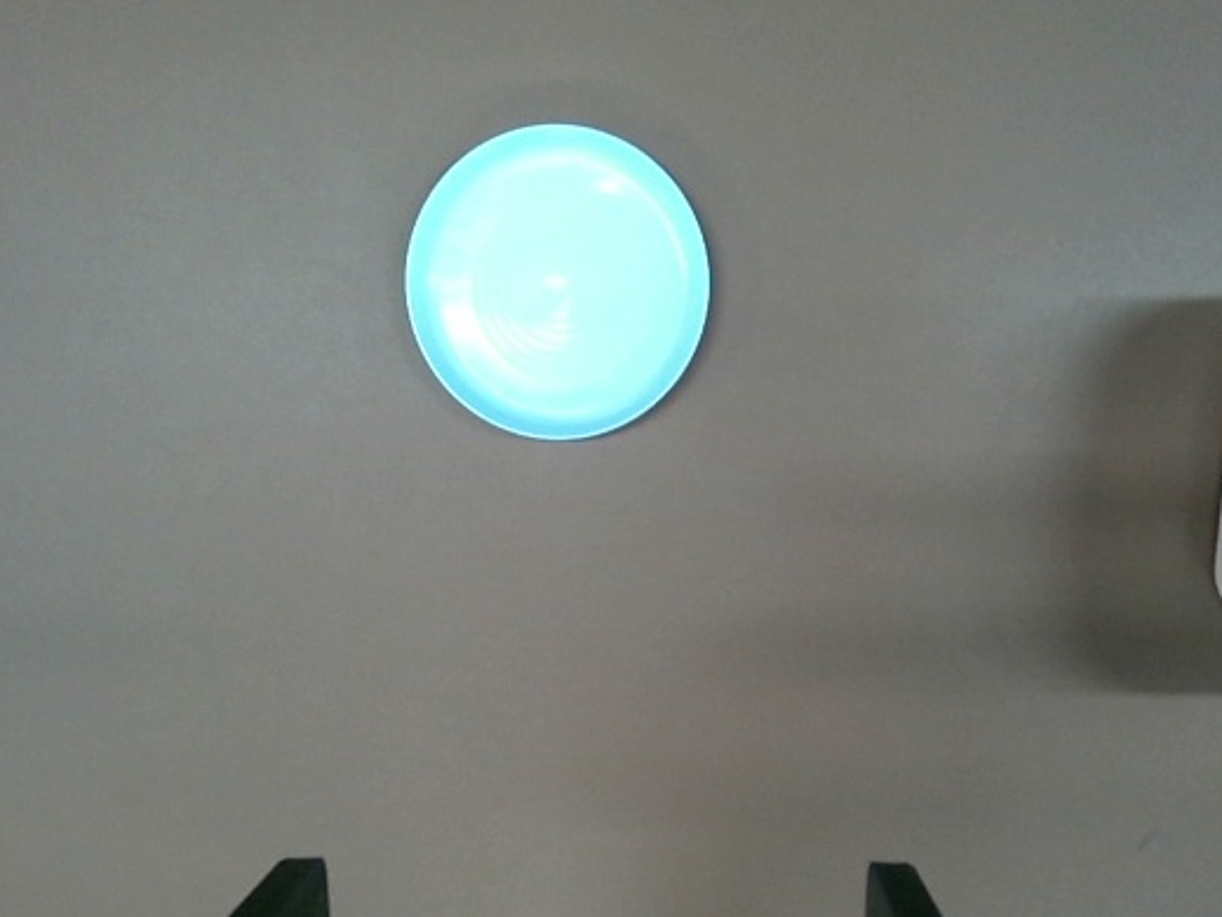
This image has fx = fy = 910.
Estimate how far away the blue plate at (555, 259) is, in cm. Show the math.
True size ≈ 18.6 cm
Opposite edges: (558, 125), (558, 438)
Size in pixels = 438 − 125 = 313 px
Depth = focal length × true size / size in pixels = 910 × 18.6 / 313 = 54.1 cm
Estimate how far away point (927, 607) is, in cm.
60.6
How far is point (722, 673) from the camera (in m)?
0.62
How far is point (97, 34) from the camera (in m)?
0.55
